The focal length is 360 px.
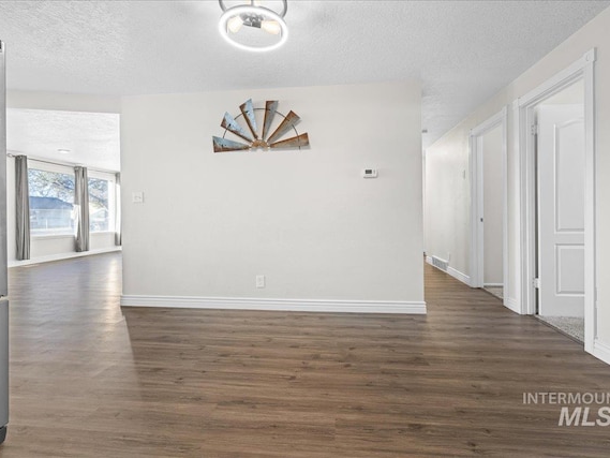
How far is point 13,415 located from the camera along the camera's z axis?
1785mm

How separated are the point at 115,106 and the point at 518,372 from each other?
15.0ft

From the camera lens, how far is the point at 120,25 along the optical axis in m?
2.58

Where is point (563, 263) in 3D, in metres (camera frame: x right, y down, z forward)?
(2.46, 0.33, 3.34)

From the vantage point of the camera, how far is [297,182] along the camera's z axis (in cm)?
375

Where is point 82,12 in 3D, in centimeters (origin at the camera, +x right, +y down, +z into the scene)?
(-150, -146, 242)

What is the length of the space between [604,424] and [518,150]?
258cm

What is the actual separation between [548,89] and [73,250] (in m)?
10.5

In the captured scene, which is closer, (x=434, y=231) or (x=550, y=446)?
(x=550, y=446)

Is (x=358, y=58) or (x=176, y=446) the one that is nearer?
(x=176, y=446)

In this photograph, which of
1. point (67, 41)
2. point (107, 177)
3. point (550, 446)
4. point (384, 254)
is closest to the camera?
point (550, 446)

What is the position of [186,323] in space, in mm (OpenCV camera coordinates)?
(-1117, 886, 3363)

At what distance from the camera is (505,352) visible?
2.52 metres

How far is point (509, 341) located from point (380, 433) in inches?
67.3

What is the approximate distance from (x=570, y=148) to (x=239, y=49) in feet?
10.2

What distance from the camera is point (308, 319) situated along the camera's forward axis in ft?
11.3

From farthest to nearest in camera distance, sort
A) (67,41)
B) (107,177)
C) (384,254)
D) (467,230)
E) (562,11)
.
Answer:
(107,177) > (467,230) > (384,254) > (67,41) > (562,11)

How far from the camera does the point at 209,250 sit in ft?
12.9

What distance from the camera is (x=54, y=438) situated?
1610 millimetres

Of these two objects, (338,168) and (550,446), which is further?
(338,168)

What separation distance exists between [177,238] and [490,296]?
3.77 meters

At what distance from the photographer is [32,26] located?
2608 mm

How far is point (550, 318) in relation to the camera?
3323 mm
